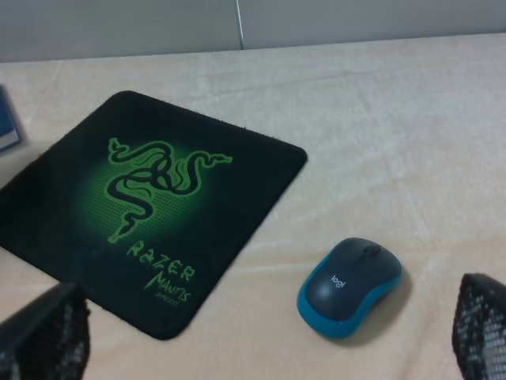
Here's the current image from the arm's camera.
**The navy notebook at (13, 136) stays where it is. Does the mouse need to be moved left or right to reach it?
A: left
B: right**
A: left

**Is the mouse more than 0.085 m wide from edge to edge?
A: Yes
B: No**
B: No

**would the mouse travel farther from the camera or closer to it on its way to the navy notebook?
A: farther
B: closer**
A: farther

**In the photo, compared with the navy notebook, is the mouse down or up?
A: down
B: up**
A: down

